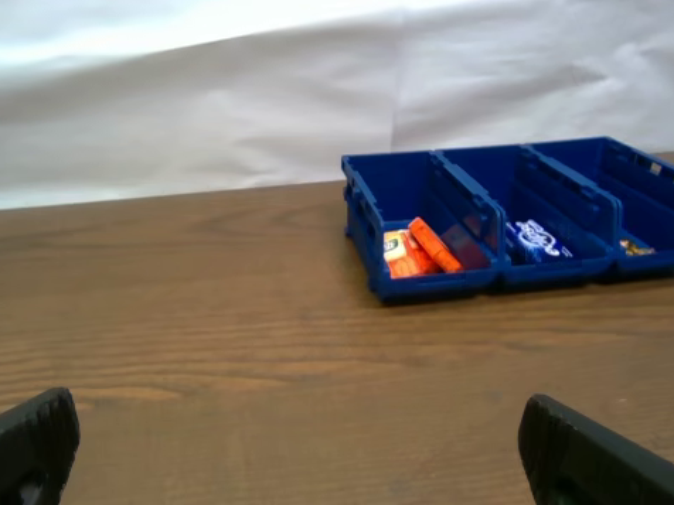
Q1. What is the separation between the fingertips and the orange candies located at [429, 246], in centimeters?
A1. About 33.6cm straight-line.

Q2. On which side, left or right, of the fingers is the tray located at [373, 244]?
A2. Should be right.

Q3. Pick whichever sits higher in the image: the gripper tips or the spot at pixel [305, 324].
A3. In the image, the spot at pixel [305, 324] appears higher than the gripper tips.

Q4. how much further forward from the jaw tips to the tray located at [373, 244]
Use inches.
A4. About 11.5in, forward only.

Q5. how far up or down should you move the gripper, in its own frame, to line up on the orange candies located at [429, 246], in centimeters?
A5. Shift 10.4cm down.

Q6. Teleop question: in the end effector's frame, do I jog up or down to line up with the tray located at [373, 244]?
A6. It's down.

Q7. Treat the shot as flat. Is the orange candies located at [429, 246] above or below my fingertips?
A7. In the shot, the orange candies located at [429, 246] is above the fingertips.

